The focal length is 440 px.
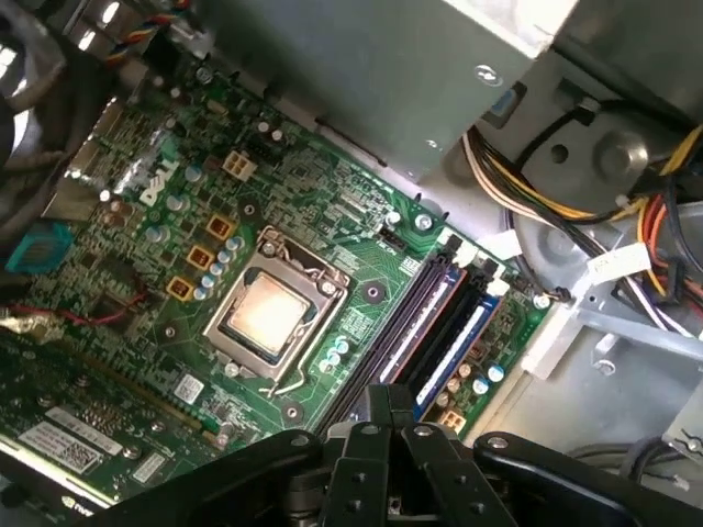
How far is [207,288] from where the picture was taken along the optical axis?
0.717 ft

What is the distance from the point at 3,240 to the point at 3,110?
0.06 m

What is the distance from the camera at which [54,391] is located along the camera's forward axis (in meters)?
0.18

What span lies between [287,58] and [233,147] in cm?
6.7

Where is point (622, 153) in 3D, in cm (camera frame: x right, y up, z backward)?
(14.3, 6.1, -22.8)

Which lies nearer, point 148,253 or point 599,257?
point 599,257

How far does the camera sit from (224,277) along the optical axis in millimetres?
218

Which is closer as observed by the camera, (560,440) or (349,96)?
(349,96)

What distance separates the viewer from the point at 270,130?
0.22m

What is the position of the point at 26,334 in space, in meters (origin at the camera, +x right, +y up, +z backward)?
(-0.158, -0.032, -0.208)

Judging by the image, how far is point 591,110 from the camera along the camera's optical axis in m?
0.22

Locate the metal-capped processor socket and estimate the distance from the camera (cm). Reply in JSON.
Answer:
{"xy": [269, 313], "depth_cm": 21.6}

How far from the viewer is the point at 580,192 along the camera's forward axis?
0.23 m

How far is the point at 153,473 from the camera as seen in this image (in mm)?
174

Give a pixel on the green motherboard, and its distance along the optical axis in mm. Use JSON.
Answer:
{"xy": [166, 276], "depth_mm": 221}

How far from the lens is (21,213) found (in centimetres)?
16.6

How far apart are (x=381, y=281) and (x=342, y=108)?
86 millimetres

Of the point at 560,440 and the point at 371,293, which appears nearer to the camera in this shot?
the point at 371,293

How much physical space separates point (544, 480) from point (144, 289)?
194 mm
